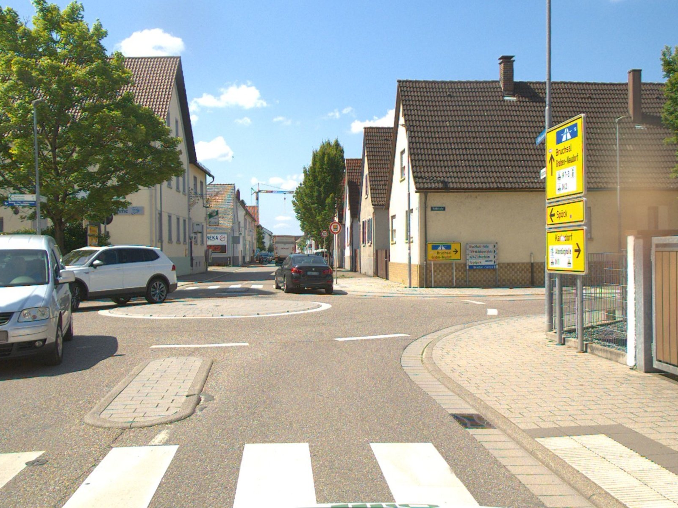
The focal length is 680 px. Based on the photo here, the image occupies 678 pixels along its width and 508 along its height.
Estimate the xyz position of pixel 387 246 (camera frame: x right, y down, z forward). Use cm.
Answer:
(295, -43, 4135)

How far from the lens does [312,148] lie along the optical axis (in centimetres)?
5575

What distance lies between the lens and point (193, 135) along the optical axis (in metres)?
49.2

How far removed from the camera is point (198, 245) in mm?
54604

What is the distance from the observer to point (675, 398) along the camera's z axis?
22.6 feet

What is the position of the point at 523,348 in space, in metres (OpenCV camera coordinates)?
(2.80, 1.36, 10.32)

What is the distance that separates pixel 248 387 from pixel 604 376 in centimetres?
415

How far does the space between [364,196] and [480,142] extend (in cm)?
1795

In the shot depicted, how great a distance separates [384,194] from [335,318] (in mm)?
27231

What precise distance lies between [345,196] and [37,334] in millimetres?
51351

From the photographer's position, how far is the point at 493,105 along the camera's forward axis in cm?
3080

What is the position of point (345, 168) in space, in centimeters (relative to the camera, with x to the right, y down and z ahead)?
(60, -694, 5796)

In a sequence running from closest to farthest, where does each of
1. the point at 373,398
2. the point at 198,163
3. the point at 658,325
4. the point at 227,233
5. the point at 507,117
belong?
1. the point at 373,398
2. the point at 658,325
3. the point at 507,117
4. the point at 198,163
5. the point at 227,233

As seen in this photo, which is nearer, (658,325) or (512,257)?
(658,325)

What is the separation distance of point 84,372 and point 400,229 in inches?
949

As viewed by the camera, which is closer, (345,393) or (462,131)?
(345,393)

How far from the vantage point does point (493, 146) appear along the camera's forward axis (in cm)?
2924

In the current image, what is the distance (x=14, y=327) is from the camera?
28.9ft

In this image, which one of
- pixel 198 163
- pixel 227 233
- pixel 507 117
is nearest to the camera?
pixel 507 117

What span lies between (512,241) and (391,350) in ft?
61.0

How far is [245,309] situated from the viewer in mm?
16763

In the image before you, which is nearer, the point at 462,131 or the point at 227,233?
the point at 462,131

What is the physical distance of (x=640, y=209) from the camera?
2842 centimetres
